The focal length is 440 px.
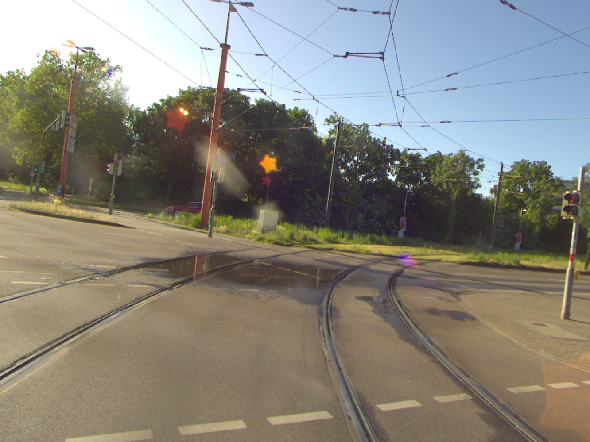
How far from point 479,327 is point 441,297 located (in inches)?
134

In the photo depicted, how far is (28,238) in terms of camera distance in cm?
1222

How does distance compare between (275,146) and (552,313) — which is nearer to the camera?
(552,313)

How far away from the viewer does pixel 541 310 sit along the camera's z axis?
11.0 meters

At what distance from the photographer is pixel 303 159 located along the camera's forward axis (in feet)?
153

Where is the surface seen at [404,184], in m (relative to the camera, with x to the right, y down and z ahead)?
(14.45, -4.61, 57.01)

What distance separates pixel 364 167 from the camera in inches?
2190

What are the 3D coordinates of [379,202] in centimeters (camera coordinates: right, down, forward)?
(1124, -231, 5733)

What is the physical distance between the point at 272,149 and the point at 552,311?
120ft

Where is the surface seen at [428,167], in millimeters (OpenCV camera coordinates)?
(17437, -6716, 56072)

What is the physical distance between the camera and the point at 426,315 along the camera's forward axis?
27.9 feet

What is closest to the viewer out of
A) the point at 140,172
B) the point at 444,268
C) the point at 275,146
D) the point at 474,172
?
the point at 444,268

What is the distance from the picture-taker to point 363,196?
5769 cm

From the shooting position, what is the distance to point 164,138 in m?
42.3

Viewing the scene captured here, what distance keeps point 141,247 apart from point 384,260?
37.0 ft

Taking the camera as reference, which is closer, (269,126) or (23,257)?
(23,257)

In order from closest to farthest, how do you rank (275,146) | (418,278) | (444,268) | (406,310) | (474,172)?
(406,310), (418,278), (444,268), (474,172), (275,146)

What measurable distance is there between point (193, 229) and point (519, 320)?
18.7m

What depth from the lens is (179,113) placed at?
47.0 m

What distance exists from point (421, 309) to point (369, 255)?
12.4 metres

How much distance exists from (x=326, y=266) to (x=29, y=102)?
48654mm

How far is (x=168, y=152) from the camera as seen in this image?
4260 centimetres

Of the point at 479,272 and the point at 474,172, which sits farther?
the point at 474,172
